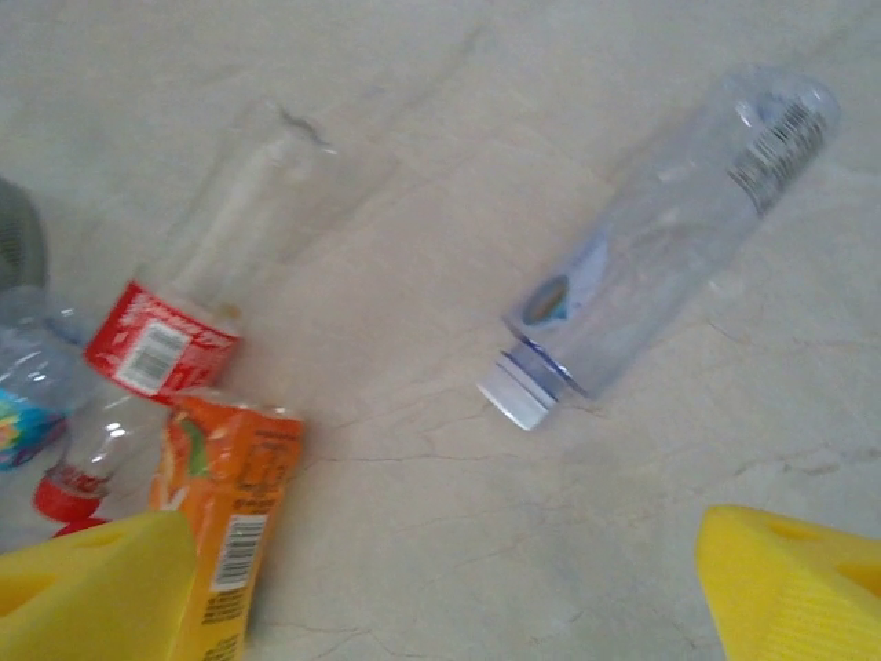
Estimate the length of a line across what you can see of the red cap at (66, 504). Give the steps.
Physical span ~ 3.0 cm
Edge pixels: (35, 491), (91, 514)
Span in pixels = sqrt((91 - 35)**2 + (514 - 491)**2) = 61 px
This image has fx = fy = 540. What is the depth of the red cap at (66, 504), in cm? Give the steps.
Distance = focal length * physical span / span in pixels = 540 * 3.0 / 61 = 26.6 cm
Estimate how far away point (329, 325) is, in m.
0.30
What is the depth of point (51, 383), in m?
0.29
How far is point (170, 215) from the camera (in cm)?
35.0
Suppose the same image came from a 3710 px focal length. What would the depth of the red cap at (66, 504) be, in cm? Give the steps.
Distance = focal length * physical span / span in pixels = 3710 * 3.0 / 61 = 182.5 cm
